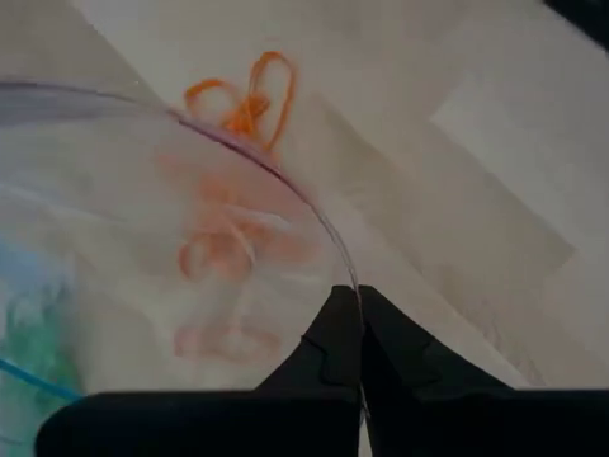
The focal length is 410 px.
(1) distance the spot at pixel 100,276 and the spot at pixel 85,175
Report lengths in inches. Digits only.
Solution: 3.2
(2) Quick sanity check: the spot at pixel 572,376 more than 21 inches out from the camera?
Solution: no
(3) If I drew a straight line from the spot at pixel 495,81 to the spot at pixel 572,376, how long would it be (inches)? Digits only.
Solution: 8.2
